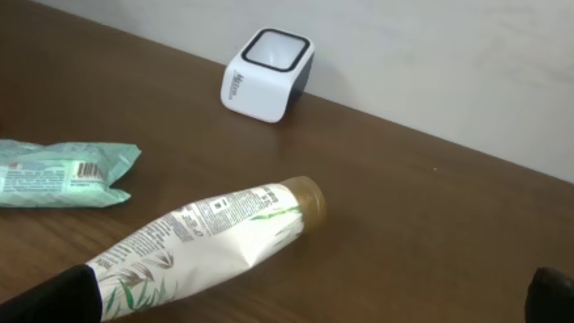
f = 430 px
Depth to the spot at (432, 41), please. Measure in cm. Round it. 56 centimetres
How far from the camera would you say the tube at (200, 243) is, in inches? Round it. 12 inches
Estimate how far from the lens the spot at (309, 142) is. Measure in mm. 531 millimetres
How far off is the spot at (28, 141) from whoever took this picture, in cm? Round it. 43 centimetres
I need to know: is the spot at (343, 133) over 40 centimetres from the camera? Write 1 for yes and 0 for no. 1
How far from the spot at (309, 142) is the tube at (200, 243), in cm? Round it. 26 centimetres
